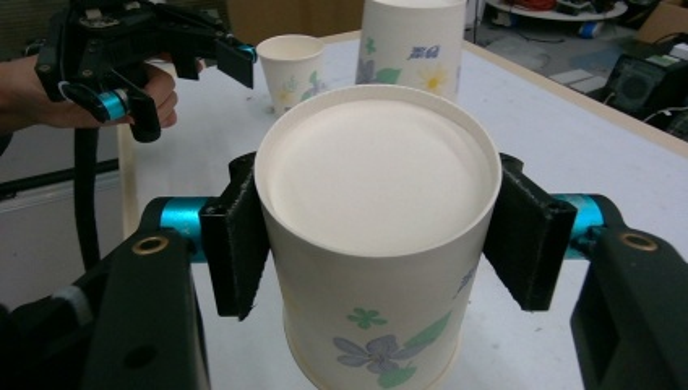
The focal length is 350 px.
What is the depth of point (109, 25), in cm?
23.5
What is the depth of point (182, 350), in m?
0.05
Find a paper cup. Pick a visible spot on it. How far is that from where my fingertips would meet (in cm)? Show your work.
Where the fingertips would meet: pixel (371, 215), depth ~ 11.2 cm
Paper cup: pixel (411, 30), depth ~ 17.2 cm
Forward = object depth - fingertip depth = 17.2 - 11.2 = 6.0 cm
Right of the fingertips ~ 2.4 cm
Down from the fingertips ~ -8.7 cm
Distance = sqrt(forward**2 + right**2 + down**2) = sqrt(6.0**2 + 2.4**2 + (-8.7)**2) = 10.8 cm
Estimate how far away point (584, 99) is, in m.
0.45
